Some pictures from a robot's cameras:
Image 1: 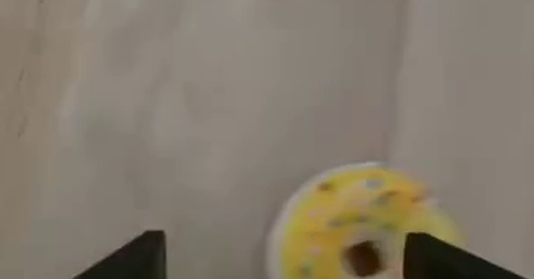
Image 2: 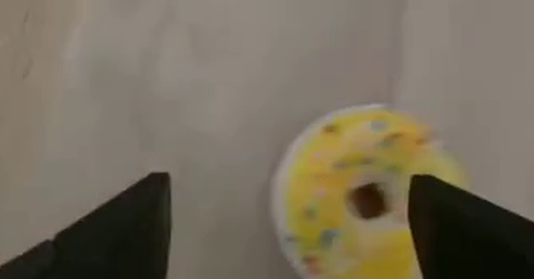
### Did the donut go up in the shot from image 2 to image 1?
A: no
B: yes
A

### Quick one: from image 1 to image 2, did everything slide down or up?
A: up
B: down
A

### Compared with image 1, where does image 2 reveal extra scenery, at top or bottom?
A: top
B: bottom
B

